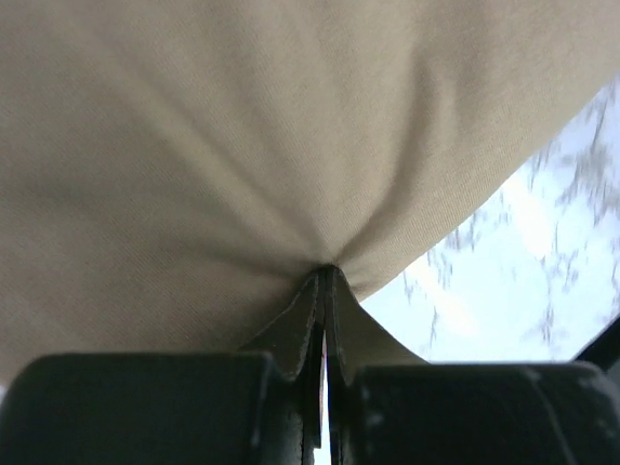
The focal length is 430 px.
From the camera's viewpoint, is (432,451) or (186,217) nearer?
(432,451)

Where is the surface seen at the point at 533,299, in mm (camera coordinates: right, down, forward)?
(113, 34, 208)

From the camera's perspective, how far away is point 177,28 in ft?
0.360

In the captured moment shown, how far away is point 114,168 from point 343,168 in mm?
67

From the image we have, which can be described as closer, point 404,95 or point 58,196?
point 58,196

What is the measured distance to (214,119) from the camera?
4.74 inches

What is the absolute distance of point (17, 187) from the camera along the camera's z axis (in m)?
0.111

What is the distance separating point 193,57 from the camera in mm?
113

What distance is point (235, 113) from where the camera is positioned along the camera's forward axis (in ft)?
0.398

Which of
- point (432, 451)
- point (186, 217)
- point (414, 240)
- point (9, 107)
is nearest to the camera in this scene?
point (432, 451)

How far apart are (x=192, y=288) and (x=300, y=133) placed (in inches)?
2.31

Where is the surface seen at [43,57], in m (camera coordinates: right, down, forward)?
(-0.064, -0.042, 0.104)

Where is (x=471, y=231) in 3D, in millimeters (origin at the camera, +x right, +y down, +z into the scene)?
(68, 0, 175)

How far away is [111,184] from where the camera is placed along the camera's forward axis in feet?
0.388

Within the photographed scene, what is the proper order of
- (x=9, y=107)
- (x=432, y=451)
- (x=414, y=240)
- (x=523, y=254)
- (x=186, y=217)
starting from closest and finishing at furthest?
(x=432, y=451), (x=9, y=107), (x=186, y=217), (x=414, y=240), (x=523, y=254)

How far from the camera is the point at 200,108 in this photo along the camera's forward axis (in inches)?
4.67

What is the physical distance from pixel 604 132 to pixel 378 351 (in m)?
0.168

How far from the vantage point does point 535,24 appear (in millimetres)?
140

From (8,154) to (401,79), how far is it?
113 mm

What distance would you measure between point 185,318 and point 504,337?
16.1cm

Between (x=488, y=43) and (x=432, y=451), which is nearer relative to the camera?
(x=432, y=451)

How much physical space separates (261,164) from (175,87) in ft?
0.103

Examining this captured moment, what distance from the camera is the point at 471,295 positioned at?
190mm
